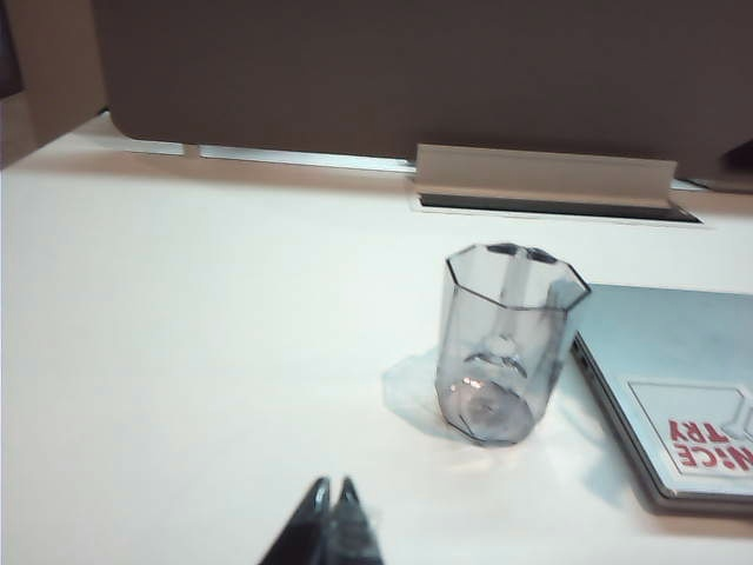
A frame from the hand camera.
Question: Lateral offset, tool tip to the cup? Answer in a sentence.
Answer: In the left-right direction, the cup is displaced from the claw by 7.3 centimetres to the right.

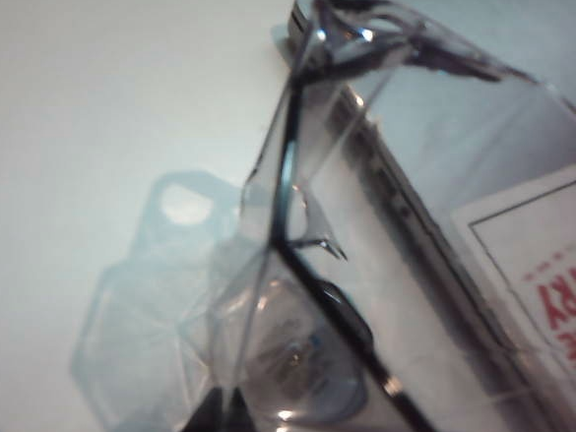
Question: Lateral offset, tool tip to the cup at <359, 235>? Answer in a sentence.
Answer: In the left-right direction, the cup at <359, 235> is displaced from the claw by 4.7 centimetres to the right.

